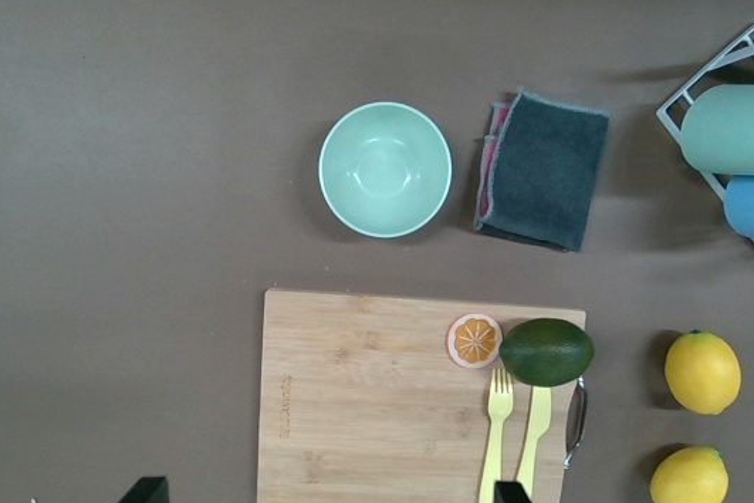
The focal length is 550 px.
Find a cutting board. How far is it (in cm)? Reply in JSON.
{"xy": [374, 425], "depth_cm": 57.6}
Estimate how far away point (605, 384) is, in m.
0.59
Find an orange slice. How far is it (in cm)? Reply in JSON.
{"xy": [474, 334], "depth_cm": 56.2}
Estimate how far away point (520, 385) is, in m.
0.57
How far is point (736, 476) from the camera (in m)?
0.61
